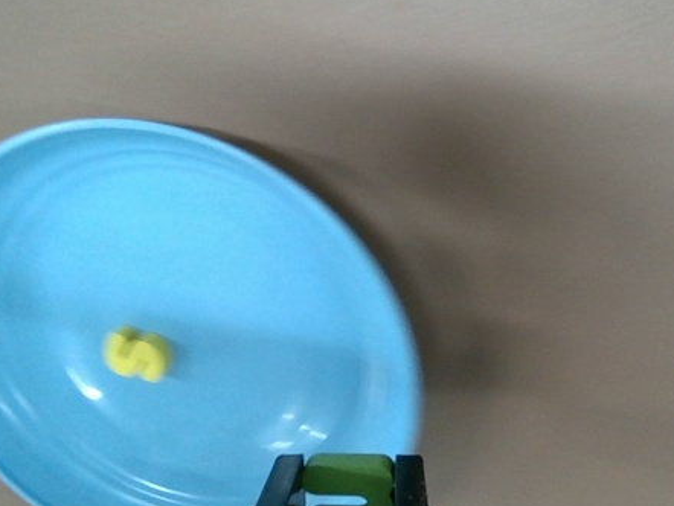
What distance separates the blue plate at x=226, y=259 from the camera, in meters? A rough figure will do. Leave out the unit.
0.22
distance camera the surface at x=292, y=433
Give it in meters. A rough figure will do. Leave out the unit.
0.24
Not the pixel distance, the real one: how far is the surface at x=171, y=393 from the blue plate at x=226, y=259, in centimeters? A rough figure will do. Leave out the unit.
7
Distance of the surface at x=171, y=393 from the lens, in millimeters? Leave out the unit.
251
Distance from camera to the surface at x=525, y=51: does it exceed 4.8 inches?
Yes
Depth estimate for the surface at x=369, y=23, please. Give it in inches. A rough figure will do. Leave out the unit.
7
